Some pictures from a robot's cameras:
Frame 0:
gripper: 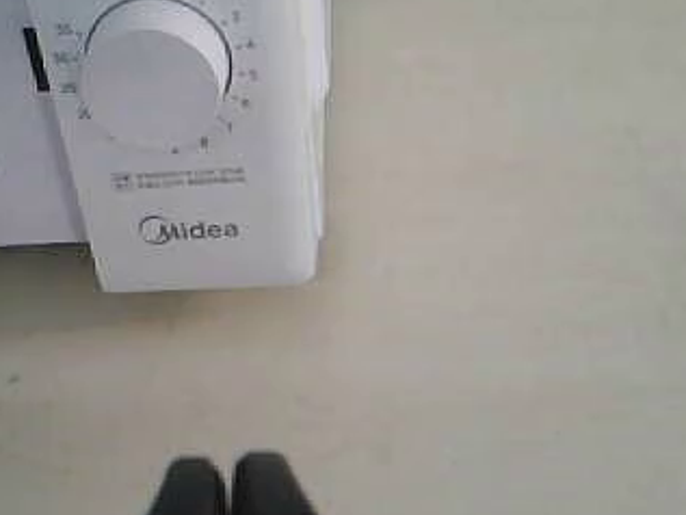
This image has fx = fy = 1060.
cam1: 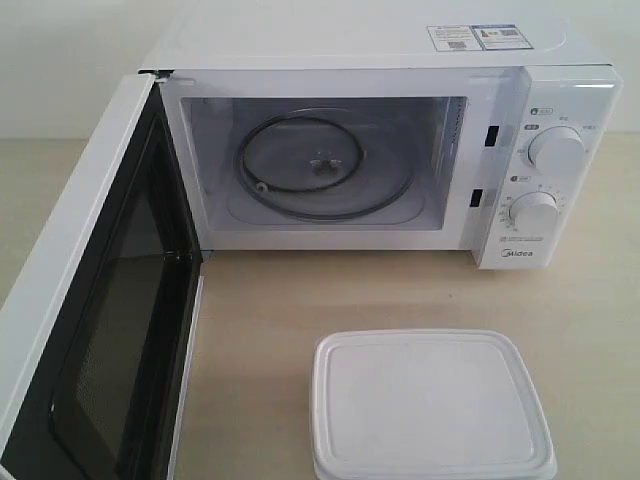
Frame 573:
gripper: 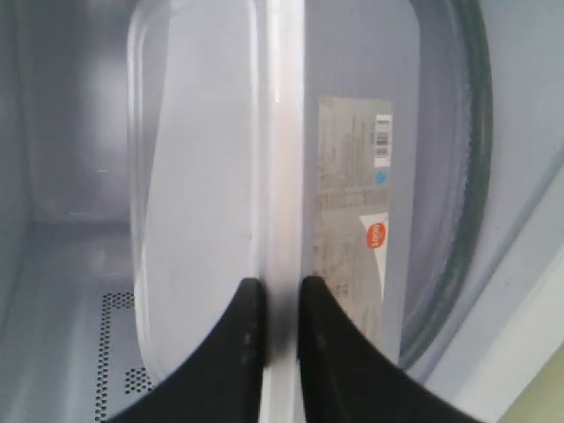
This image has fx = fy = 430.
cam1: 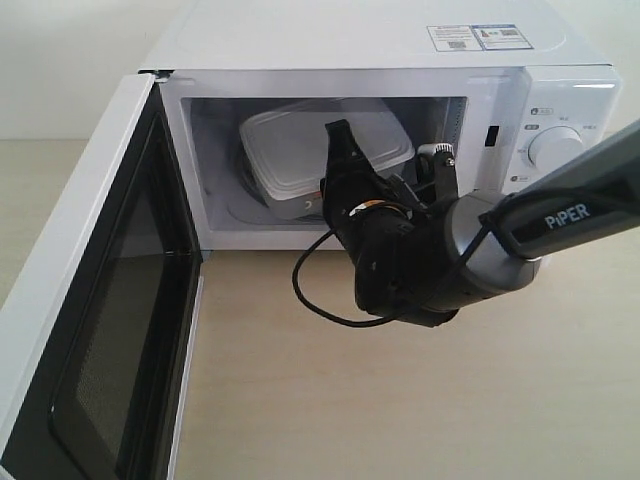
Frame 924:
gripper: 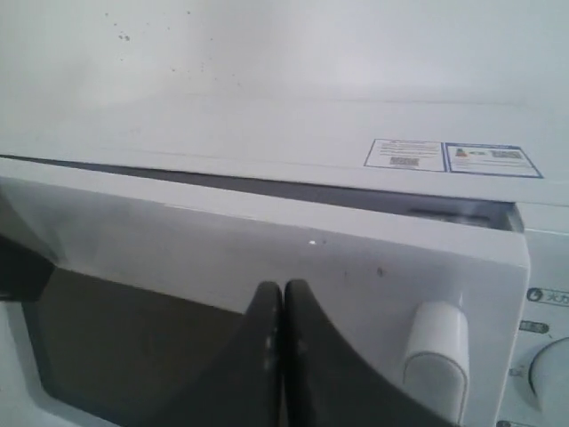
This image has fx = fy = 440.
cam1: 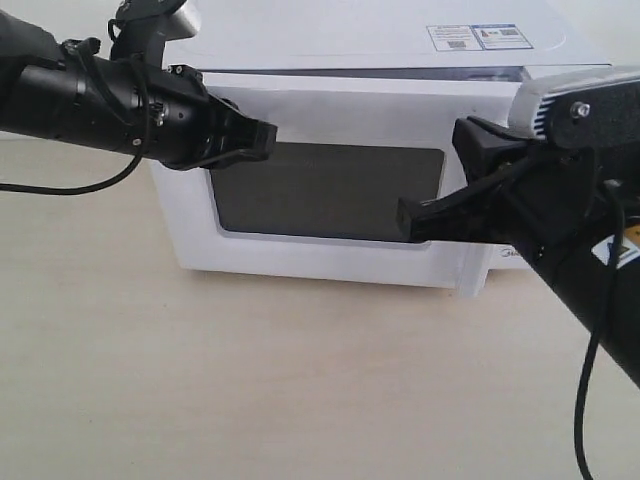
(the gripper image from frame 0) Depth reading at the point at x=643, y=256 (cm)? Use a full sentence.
The distance from the camera to the point at x=643, y=256 is 42.4 centimetres.
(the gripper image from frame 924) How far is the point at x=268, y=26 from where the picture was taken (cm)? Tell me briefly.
The depth of the point at x=268, y=26 is 48.0 centimetres.
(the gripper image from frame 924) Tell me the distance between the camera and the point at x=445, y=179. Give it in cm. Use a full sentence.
The camera sees the point at x=445, y=179 at a depth of 23.3 centimetres.
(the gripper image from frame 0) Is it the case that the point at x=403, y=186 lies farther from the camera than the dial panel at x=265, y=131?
yes
